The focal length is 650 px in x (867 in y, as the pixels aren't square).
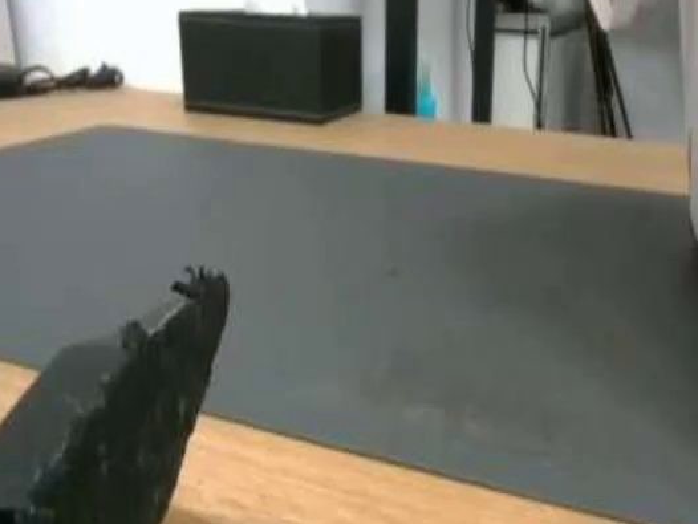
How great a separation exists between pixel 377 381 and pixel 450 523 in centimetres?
8.1

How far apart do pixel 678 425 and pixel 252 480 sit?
17.8cm

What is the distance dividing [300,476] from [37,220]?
337mm

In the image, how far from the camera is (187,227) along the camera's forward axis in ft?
1.602

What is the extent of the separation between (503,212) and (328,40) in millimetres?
385

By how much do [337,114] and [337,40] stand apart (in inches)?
2.75

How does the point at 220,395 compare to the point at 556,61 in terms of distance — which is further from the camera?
the point at 556,61

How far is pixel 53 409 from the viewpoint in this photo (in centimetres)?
8.8

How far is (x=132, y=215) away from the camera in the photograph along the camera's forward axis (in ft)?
1.693

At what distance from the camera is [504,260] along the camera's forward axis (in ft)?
1.364

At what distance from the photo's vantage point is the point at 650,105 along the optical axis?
279.9 centimetres

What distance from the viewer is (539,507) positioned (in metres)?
0.230

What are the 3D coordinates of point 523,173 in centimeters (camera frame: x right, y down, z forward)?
(16.8, -6.4, 60.4)

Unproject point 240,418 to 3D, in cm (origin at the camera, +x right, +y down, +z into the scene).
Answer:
(-4.5, 5.0, 28.4)

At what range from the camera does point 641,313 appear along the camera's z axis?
1.135 feet

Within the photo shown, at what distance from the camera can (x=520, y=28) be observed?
184.4 centimetres

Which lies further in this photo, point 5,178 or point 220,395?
point 5,178

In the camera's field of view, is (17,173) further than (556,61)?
No

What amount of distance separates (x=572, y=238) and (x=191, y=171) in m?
0.350

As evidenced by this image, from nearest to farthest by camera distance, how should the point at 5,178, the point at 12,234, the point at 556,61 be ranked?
the point at 12,234
the point at 5,178
the point at 556,61

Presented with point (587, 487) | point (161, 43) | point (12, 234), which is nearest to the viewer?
point (587, 487)

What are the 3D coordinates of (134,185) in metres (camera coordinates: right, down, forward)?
(-0.179, -0.049, 0.588)

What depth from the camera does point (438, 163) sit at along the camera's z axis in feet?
2.075
